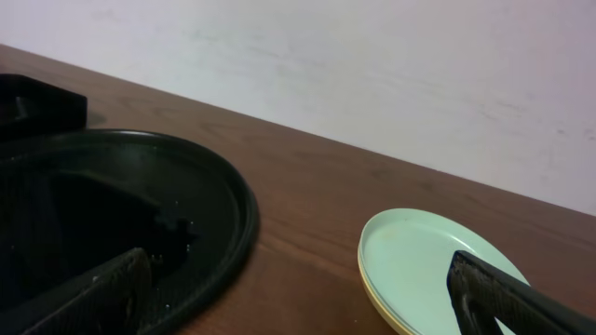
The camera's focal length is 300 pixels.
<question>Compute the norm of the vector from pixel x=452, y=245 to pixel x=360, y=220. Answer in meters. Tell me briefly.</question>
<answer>In the real scene, pixel x=452, y=245 and pixel x=360, y=220 are separated by 0.113 meters, point to point.</answer>
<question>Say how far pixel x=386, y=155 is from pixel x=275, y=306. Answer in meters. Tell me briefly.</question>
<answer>The segment joining pixel x=386, y=155 and pixel x=275, y=306 has a length of 0.404 meters.</answer>
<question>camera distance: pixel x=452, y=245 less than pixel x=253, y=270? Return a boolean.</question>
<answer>False</answer>
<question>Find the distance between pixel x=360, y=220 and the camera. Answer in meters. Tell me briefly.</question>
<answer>The camera sees pixel x=360, y=220 at a depth of 0.406 meters.</answer>
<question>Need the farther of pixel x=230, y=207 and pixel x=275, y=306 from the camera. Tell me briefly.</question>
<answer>Of pixel x=230, y=207 and pixel x=275, y=306, the more remote from the camera is pixel x=230, y=207.</answer>
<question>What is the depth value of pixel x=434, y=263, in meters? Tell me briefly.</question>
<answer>The range from the camera to pixel x=434, y=263 is 0.340 meters.</answer>
